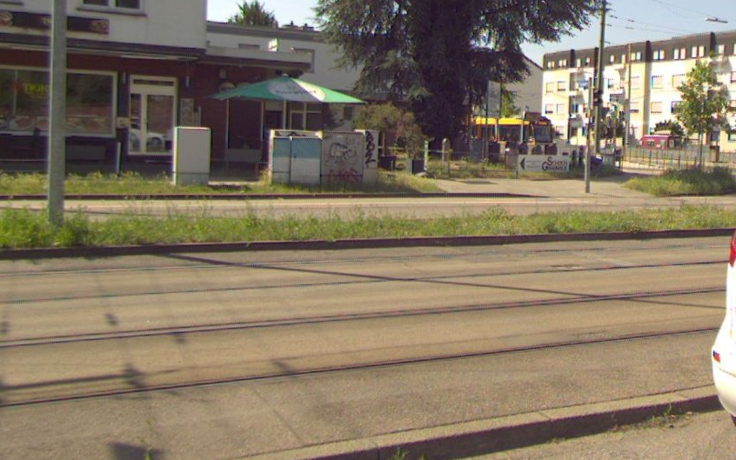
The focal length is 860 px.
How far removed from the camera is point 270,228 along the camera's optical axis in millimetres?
11235

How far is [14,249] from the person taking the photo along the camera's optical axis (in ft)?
32.8

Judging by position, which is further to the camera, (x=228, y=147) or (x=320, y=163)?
(x=228, y=147)

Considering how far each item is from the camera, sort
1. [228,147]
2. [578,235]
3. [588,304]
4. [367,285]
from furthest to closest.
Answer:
[228,147] > [578,235] > [367,285] > [588,304]

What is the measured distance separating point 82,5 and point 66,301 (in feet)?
68.3

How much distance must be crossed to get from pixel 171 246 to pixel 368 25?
29078 millimetres

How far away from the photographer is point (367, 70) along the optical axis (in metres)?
36.5

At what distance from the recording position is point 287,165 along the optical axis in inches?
901

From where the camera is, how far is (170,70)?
2955 centimetres

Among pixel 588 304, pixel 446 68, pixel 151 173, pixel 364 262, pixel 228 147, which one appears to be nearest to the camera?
pixel 588 304

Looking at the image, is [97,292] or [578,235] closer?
[97,292]

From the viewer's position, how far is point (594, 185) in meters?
26.5

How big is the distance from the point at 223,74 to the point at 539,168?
11662mm

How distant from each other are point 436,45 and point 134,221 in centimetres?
2733

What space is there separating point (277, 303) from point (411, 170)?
17078 mm

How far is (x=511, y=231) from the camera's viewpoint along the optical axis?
12279mm

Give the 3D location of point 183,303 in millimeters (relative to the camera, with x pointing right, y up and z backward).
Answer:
(-1518, -577, -7633)

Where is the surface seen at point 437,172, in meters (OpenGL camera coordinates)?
(2.24, 1.77, -27.37)

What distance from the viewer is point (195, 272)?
903 centimetres

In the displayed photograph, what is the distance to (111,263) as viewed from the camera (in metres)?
9.64

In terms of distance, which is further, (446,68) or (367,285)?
(446,68)

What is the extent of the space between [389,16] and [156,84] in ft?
46.3

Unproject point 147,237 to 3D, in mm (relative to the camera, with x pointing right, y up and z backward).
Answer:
(-2496, -72, -10492)
